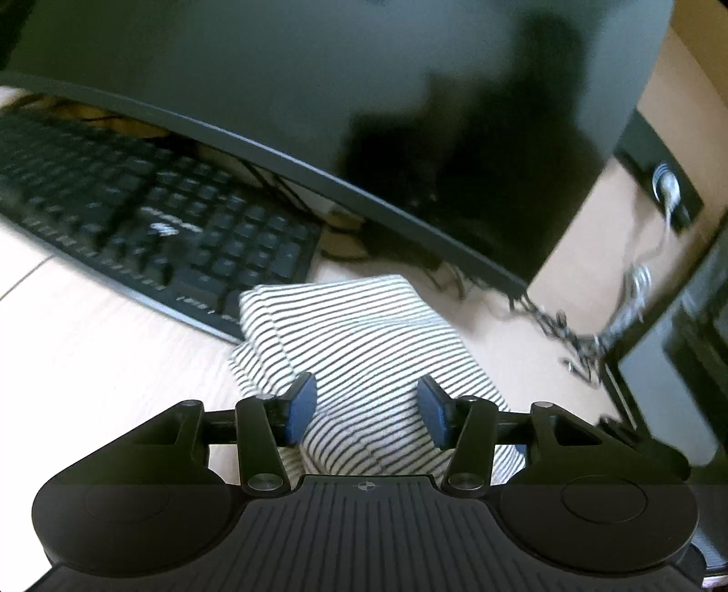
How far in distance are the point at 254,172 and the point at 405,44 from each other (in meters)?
0.180

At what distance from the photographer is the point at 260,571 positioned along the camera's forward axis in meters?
0.038

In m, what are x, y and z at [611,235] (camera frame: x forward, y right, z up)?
(0.455, 0.401, 0.107)

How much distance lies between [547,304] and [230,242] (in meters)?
0.506

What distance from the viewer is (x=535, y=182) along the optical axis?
9.38 inches

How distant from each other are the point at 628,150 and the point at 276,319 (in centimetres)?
52.2

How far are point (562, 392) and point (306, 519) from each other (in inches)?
18.03

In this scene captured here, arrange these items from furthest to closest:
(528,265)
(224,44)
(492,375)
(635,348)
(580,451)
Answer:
(635,348) > (492,375) > (528,265) > (224,44) > (580,451)

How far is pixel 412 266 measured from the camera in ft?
1.436

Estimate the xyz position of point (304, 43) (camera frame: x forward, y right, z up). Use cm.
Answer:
(18.8, -4.6, 18.1)

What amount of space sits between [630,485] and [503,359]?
0.359 m

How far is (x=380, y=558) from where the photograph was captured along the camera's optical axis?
4.3 cm

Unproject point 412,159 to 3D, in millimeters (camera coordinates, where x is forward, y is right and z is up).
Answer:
(236, 32, 103)

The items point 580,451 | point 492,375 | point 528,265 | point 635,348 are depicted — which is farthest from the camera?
point 635,348

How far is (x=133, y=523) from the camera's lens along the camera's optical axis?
1.60 inches

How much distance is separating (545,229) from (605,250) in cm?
33.0

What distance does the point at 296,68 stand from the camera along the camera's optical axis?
7.80 inches

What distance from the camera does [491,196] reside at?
0.247 meters

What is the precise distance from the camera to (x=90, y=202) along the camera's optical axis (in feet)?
0.603

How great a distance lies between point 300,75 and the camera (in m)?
0.201

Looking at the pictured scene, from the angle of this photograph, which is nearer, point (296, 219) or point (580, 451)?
point (580, 451)

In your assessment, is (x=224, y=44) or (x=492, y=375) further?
(x=492, y=375)

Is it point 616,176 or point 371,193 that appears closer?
point 371,193
